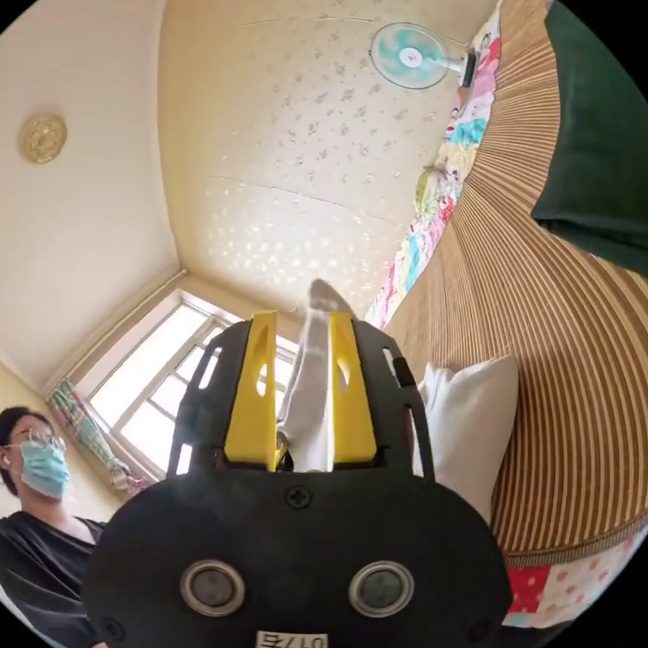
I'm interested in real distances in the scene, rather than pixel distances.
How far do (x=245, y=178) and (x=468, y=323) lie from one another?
203.4 centimetres

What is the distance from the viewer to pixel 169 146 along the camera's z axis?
5.220ft

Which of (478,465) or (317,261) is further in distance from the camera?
(317,261)

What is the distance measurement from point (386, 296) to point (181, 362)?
2.252 meters

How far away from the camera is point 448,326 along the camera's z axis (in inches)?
19.40

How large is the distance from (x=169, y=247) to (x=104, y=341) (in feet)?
4.889

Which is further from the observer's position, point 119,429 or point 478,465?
point 119,429

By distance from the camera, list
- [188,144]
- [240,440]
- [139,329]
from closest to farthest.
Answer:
[240,440]
[188,144]
[139,329]

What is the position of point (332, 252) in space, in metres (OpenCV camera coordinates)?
(0.082, -0.612, 1.942)

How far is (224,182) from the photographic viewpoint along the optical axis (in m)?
1.762

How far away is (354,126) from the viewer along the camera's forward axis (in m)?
1.209

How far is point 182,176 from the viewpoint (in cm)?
182.0

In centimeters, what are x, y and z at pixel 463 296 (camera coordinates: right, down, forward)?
(31.4, -6.0, 46.9)

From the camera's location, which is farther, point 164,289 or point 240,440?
point 164,289

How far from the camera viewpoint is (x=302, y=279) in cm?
225.0

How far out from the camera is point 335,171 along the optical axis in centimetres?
146.5

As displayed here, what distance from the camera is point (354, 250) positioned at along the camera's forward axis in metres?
1.856

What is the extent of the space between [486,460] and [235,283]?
283.1 centimetres

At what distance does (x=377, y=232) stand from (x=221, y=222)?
1566 millimetres

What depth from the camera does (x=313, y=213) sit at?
1.749 metres

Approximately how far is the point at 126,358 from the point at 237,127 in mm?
2814

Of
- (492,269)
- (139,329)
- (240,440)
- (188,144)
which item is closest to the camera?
(240,440)

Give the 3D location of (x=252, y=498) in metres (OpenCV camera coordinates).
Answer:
(-0.015, 0.041, 0.043)
